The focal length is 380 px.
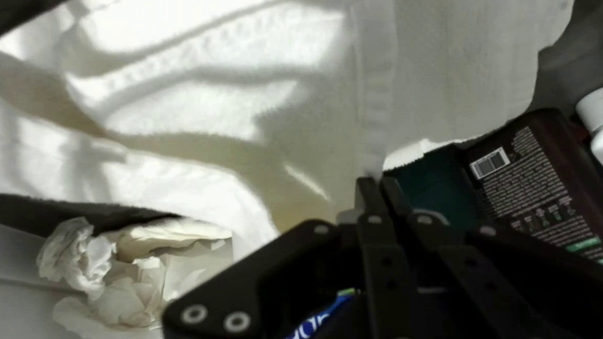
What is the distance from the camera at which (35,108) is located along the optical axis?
0.536 ft

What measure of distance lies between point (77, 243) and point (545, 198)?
28.3 cm

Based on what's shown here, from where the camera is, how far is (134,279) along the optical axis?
27.2 cm

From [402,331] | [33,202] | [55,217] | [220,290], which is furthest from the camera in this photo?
[55,217]

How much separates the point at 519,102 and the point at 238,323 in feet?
0.528

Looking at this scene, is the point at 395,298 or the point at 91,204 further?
the point at 91,204

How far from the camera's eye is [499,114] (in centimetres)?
17.9

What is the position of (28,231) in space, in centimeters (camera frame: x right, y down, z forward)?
(-17.9, 4.1, 25.6)

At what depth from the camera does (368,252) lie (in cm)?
10.1

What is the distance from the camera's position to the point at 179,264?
277 mm

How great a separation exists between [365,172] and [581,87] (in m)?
0.161

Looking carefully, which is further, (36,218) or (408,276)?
(36,218)

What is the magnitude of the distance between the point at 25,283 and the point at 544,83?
0.341 m

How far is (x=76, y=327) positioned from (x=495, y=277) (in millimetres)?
263

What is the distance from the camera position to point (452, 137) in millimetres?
186

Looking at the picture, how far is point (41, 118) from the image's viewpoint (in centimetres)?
16.4

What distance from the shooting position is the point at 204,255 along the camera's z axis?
11.22 inches

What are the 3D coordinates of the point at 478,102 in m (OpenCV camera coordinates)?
(0.081, -0.030, 0.171)

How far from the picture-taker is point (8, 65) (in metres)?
0.155

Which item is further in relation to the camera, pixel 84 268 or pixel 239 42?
pixel 84 268

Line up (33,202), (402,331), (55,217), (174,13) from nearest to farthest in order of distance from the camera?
(402,331) → (174,13) → (33,202) → (55,217)

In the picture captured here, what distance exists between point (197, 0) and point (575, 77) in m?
0.212

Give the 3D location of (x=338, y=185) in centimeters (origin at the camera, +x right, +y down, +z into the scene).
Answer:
(1.8, 0.7, 18.2)
